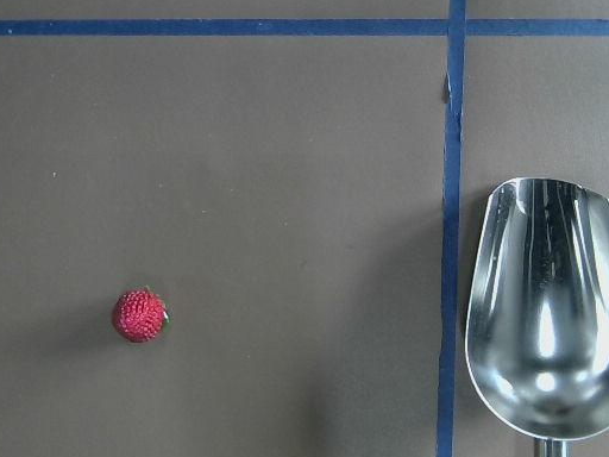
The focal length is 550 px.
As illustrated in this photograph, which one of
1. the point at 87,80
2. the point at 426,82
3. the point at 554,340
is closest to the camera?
the point at 554,340

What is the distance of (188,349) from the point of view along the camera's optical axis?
36.3 centimetres

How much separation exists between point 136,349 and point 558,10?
1.122ft

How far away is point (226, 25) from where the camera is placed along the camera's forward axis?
348 mm

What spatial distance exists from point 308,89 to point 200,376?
0.648 ft

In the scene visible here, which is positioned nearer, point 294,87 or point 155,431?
point 294,87

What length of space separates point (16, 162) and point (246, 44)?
170 mm

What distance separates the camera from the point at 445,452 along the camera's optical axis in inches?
13.79

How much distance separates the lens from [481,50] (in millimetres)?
333

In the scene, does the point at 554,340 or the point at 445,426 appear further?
the point at 445,426

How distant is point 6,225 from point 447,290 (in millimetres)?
291

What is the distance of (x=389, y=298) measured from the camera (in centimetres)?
34.8

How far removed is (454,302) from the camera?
1.128ft

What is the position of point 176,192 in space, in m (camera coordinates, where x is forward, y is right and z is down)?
(0.358, -0.082, -0.023)

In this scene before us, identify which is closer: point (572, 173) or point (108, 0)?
point (572, 173)

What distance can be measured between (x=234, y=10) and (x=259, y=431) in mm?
271

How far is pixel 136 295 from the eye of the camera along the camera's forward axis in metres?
0.346

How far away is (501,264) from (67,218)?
0.276 meters

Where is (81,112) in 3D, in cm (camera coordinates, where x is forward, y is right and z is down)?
(36.1, -14.4, -7.5)

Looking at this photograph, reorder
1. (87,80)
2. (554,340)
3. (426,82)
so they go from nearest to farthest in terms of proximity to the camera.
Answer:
(554,340)
(426,82)
(87,80)

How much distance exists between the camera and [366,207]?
1.135 ft

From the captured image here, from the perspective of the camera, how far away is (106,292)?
0.367 metres

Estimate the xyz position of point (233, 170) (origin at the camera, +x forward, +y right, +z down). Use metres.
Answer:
(0.353, -0.045, -0.037)
